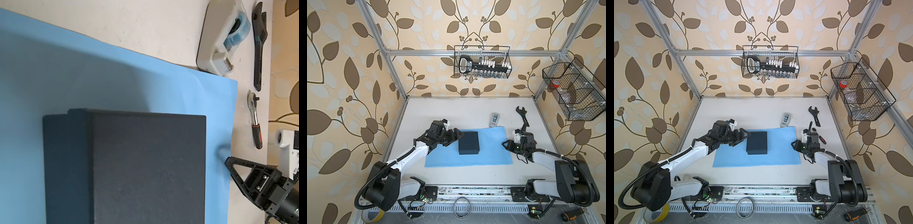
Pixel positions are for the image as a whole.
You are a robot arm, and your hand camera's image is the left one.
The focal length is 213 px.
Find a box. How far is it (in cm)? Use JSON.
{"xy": [146, 180], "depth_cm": 15.7}
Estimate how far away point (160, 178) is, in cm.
16.8
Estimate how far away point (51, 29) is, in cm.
17.0
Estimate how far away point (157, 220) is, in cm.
16.8
